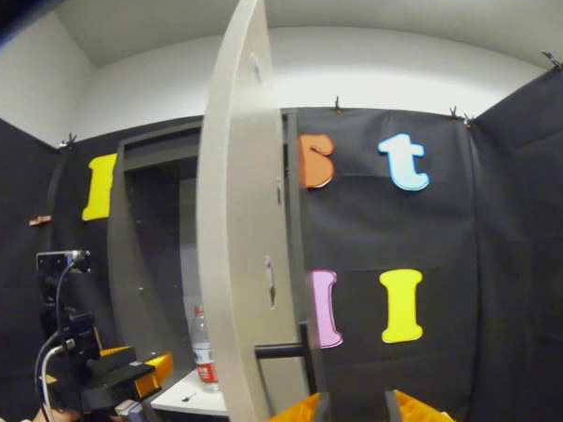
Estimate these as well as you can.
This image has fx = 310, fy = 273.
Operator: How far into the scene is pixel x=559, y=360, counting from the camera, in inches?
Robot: 17.1 inches
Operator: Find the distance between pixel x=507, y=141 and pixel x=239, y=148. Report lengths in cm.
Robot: 102.8 centimetres
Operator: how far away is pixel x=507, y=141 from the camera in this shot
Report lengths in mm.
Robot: 792 millimetres
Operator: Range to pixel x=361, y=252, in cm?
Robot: 98.0 centimetres
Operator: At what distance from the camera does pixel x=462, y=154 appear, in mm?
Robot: 1053 millimetres
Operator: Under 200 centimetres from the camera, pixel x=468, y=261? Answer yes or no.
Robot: Yes
